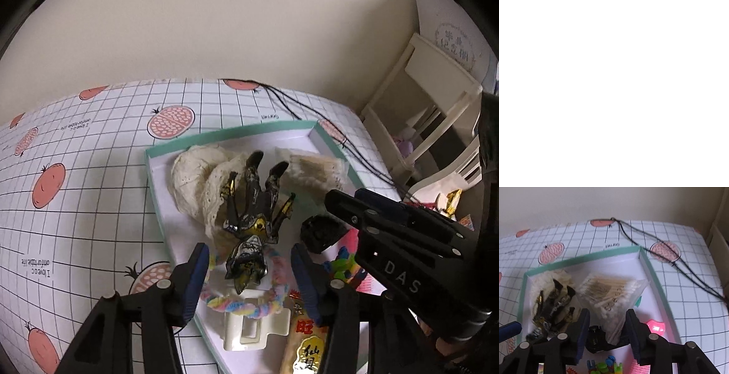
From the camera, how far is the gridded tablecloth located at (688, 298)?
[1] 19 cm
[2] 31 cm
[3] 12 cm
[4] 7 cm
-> 1
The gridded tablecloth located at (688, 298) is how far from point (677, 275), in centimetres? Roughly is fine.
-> 5 cm
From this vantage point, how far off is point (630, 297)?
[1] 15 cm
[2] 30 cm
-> 1
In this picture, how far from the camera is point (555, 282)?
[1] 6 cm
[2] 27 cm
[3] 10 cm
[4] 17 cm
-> 4
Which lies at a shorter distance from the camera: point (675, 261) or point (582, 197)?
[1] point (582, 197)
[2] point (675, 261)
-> 2
